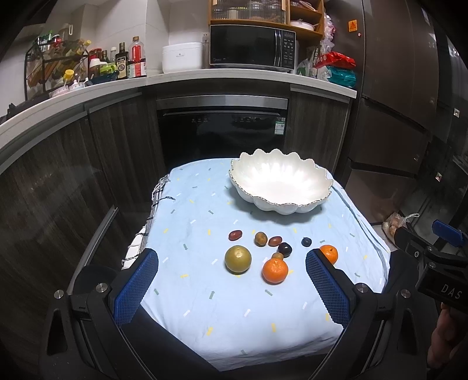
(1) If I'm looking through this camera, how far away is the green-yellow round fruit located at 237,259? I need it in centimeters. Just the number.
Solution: 28.8
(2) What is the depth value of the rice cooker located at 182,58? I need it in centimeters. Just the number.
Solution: 71.0
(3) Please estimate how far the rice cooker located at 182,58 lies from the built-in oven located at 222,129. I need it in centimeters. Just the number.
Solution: 49.2
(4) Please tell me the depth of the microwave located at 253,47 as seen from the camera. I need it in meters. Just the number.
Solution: 0.652
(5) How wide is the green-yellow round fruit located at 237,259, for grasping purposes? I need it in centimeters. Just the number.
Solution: 4.7
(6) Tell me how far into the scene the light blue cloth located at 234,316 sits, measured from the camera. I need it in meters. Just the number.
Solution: 0.239
